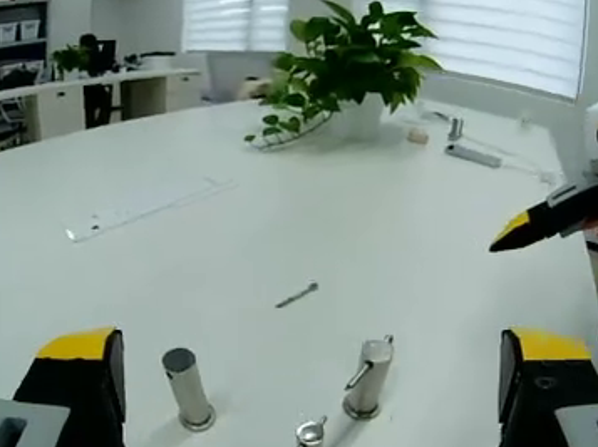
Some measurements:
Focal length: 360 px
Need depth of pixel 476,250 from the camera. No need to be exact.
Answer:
Approximately 42 cm
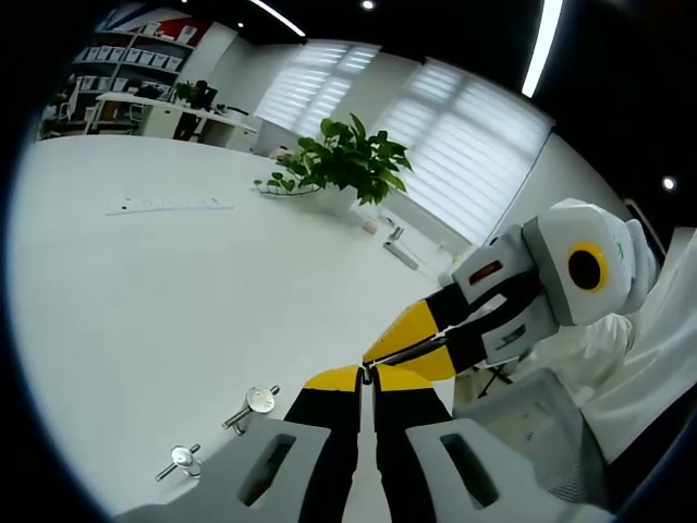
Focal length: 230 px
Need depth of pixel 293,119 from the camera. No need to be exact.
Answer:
Approximately 272 cm
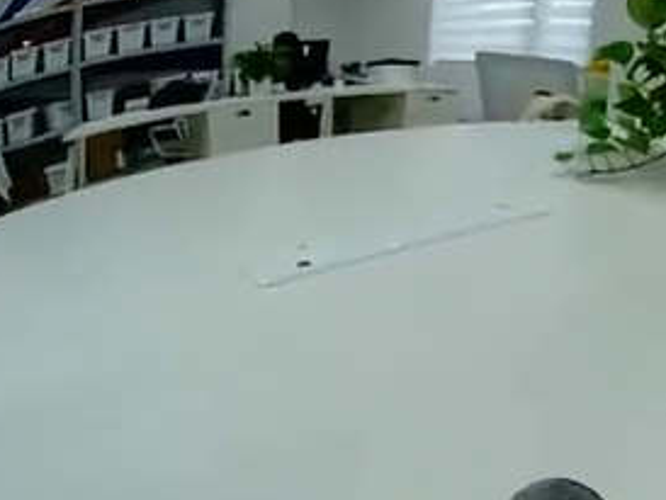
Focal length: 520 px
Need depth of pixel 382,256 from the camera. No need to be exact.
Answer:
Approximately 39 cm
